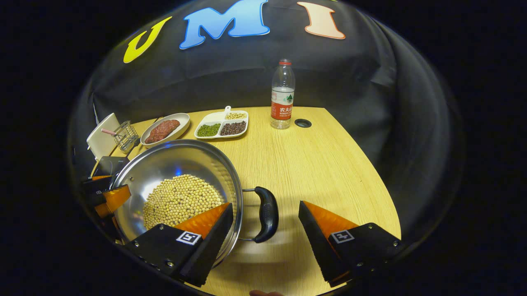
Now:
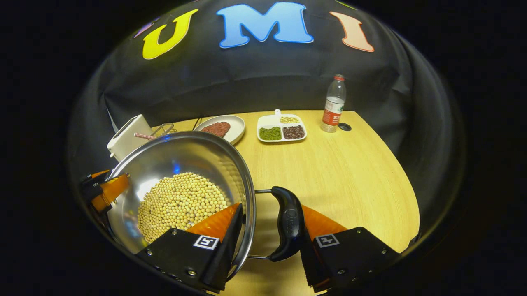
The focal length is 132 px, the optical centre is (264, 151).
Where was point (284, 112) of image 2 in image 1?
[236, 109]
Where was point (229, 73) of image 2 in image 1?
[185, 72]
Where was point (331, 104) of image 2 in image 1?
[275, 94]
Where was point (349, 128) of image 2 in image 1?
[309, 125]
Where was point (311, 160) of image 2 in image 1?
[240, 159]
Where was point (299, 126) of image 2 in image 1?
[243, 122]
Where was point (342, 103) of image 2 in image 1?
[289, 91]
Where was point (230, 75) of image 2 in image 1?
[186, 73]
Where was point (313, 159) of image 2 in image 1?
[243, 158]
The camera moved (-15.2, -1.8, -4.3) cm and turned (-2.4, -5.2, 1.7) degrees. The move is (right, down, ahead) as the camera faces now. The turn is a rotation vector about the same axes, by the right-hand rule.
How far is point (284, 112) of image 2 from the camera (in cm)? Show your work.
In image 1: (236, 109)
Lens distortion: too large to triangulate
Depth ≈ 54.2 cm
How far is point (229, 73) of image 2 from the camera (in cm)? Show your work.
In image 1: (185, 72)
Lens distortion: too large to triangulate
Depth ≈ 41.7 cm
